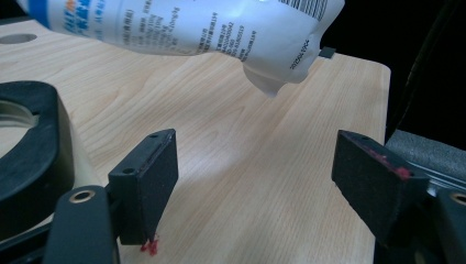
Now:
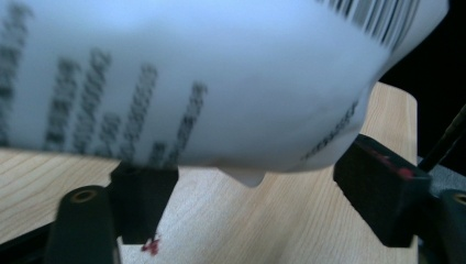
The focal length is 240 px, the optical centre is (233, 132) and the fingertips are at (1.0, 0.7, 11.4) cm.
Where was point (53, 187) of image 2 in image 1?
[116, 141]
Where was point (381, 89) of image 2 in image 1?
[361, 62]
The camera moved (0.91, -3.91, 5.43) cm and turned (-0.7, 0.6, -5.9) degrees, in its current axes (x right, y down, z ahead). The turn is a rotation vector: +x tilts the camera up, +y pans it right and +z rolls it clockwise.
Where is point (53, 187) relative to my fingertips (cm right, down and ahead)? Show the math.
In image 1: (116, 141)
Lens distortion: small
With the camera's turn undone = (116, 141) rotated by (0.7, -0.6, 5.9) degrees = (113, 126)
Disparity in y = 126 − 187 = -61 px
Pixels from centre = 126 − 132 = -6 px
Depth = (focal length × move down − pixels from centre × move ahead) ÷ disparity = (240 × (-3.91) − (-6) × 5.43) ÷ (-61) = (-938.4 − (-32.58)) ÷ (-61) = -905.82 ÷ (-61) = 14.8 cm
Right of the camera ≈ -11.3 cm
Down from the camera ≈ 3.5 cm
From the fingertips = (right, down, depth) − fingertips = (-11.3, 3.5, 14.8) − (1.0, 0.7, 11.4) = (-12.3, 2.8, 3.4) cm
Between the fingers? no
